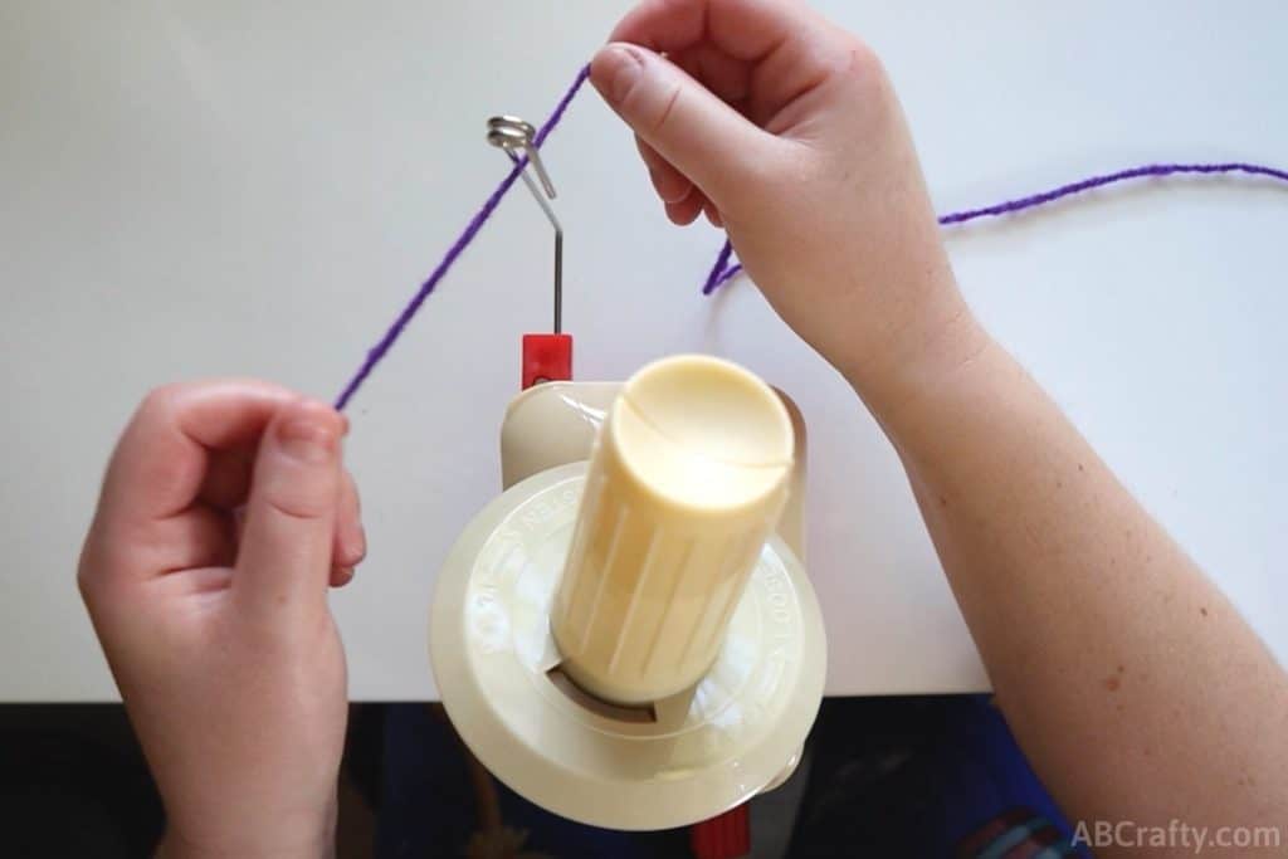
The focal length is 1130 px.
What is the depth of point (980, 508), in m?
0.401
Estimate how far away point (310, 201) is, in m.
0.457
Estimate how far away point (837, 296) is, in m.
0.384
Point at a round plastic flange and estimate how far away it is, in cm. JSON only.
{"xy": [600, 737], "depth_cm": 30.5}
